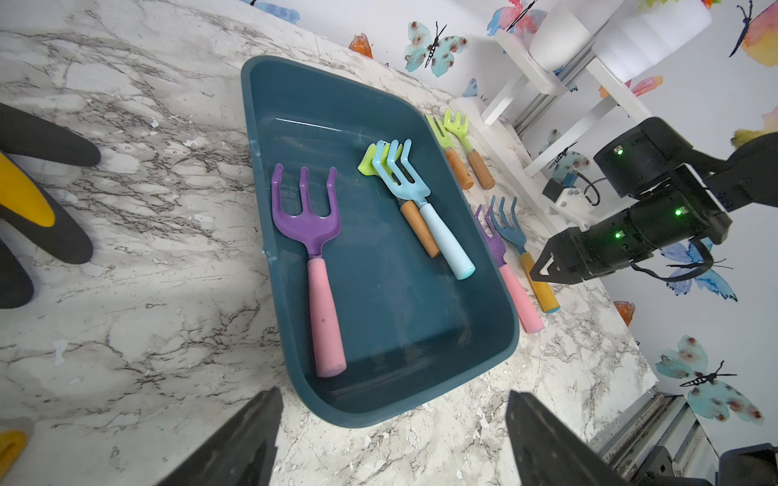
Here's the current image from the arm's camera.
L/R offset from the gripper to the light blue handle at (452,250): Right 7 centimetres
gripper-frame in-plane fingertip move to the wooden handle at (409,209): Right 2 centimetres, down 4 centimetres
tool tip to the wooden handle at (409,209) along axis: 29 centimetres
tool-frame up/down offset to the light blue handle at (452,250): Down 7 centimetres
